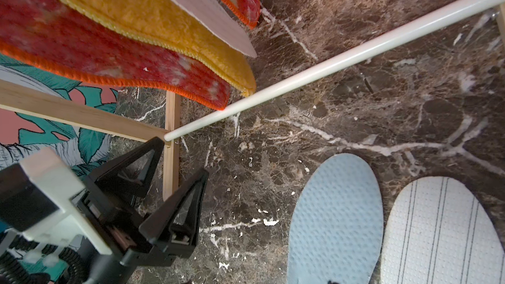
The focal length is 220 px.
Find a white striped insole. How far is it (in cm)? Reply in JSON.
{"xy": [440, 258], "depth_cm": 16.3}
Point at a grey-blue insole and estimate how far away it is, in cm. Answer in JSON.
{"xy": [332, 218], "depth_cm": 21.3}
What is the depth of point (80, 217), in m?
0.173
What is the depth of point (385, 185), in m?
0.192
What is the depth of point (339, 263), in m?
0.202
